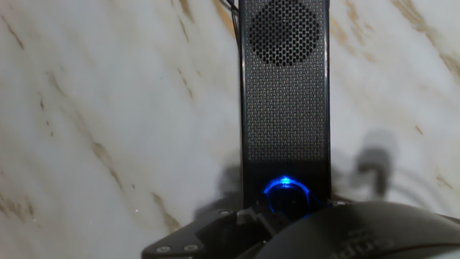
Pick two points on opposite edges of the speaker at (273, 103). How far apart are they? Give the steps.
Actual size ≈ 5.9 cm
Endpoints: (241, 103), (328, 103)
Size in the image = 328 - 241 = 87 px
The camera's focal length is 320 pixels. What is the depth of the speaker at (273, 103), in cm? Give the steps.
Distance = focal length · actual size / size in the image = 320 · 5.9 / 87 = 21.7 cm
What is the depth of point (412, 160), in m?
0.265
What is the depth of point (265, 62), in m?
0.220
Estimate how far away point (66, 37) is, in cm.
29.2
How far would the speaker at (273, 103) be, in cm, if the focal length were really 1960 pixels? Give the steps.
Distance = focal length · actual size / size in the image = 1960 · 5.9 / 87 = 132.9 cm
